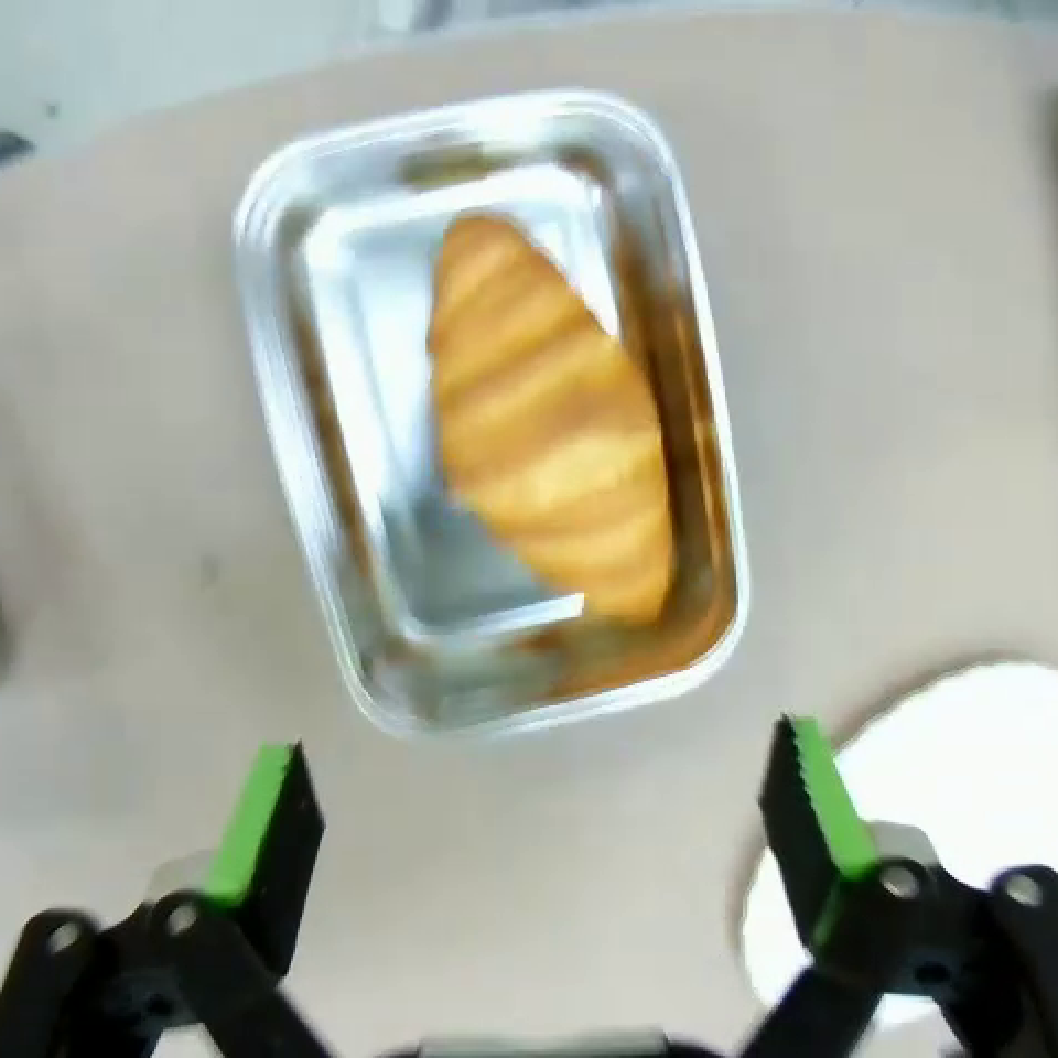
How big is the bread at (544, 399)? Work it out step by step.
Actual size ≈ 11.6 cm
Opposite edges: (520, 231), (571, 589)
Size in pixels = √((571 - 520)² + (589 - 231)²) = 362 px
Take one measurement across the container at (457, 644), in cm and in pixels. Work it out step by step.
Actual size ≈ 13.0 cm
Opposite edges: (276, 458), (720, 372)
Size in pixels = √((720 - 276)² + (458 - 372)²) = 452 px
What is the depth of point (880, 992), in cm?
7.1
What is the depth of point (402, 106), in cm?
24.6
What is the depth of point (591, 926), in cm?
33.2
